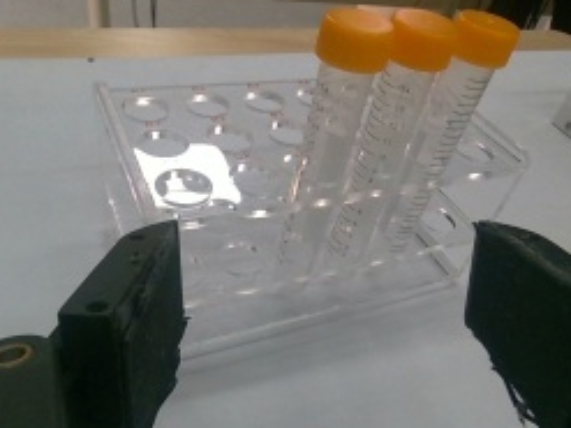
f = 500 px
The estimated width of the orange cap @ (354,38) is 20 millimeters.
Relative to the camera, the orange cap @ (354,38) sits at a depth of 133 millimeters.
